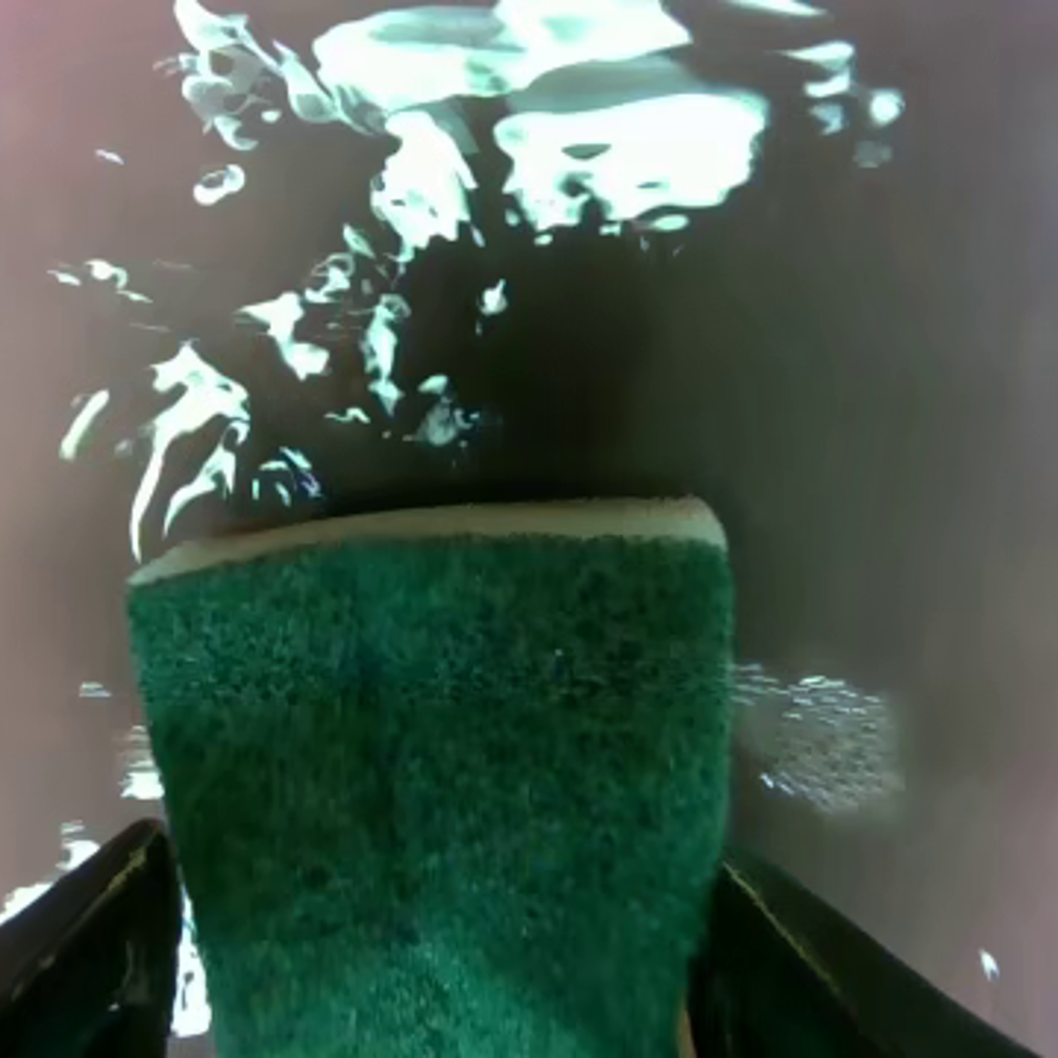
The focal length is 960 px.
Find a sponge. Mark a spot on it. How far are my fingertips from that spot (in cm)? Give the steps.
Where the fingertips would meet: at (424, 875), depth ≈ 9.5 cm
Sponge: at (430, 674), depth ≈ 8.2 cm
Ahead = object depth - fingertip depth = 8.2 - 9.5 = -1.3 cm
Right of the fingertips ≈ 0.1 cm
Down from the fingertips ≈ -2.2 cm
Total distance = sqrt(ahead^2 + right^2 + down^2) = sqrt((-1.3)^2 + 0.1^2 + (-2.2)^2) = 2.6 cm
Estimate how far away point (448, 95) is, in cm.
9.9
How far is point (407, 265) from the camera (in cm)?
10.2
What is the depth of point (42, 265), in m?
0.10
